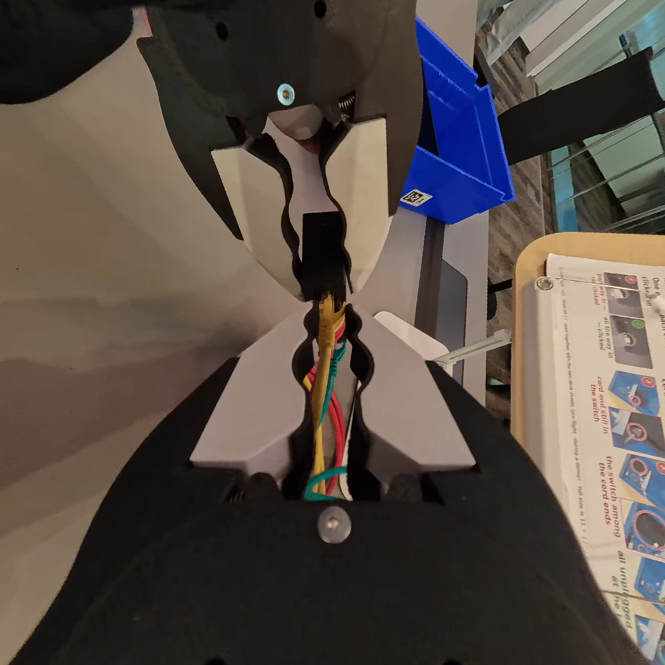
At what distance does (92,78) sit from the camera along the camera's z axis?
236 mm

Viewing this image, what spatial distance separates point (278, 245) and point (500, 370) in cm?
215.6

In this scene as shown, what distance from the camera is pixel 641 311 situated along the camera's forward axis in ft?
0.720

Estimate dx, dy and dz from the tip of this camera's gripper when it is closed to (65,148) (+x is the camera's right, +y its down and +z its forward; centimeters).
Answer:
(-20.7, -12.8, 6.4)

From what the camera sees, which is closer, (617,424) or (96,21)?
(617,424)

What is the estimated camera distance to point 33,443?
6.96 inches

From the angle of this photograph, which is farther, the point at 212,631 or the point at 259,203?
the point at 259,203

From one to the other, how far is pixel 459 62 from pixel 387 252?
1.011 feet

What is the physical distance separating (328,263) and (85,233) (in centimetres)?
19.8

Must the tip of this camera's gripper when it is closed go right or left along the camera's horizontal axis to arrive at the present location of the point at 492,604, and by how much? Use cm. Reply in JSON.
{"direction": "right", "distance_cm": 2.3}

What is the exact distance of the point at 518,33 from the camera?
9.242 feet

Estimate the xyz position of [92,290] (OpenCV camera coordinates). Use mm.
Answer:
(-179, -32, 209)

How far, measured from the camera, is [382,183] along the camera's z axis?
12.3 centimetres

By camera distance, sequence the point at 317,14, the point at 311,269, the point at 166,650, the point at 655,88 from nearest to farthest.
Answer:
1. the point at 166,650
2. the point at 317,14
3. the point at 311,269
4. the point at 655,88

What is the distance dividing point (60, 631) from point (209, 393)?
0.048m

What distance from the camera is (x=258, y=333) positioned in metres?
0.273

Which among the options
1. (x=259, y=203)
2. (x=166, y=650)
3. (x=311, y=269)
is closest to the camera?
(x=166, y=650)

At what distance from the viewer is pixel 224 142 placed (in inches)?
4.35

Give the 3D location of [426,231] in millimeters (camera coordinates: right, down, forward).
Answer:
(155, -167, 463)

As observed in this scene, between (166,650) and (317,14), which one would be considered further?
(317,14)

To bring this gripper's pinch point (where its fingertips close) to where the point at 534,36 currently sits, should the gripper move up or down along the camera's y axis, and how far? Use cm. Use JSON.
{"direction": "up", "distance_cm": 379.2}

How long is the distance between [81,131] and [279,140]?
0.616 ft

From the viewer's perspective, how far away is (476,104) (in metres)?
0.476

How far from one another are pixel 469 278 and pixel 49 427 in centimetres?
56.9

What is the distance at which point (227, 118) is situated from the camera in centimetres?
10.6

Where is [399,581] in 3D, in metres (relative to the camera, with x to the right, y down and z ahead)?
(0.010, 0.039, 0.043)

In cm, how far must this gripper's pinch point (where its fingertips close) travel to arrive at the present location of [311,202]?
23.9
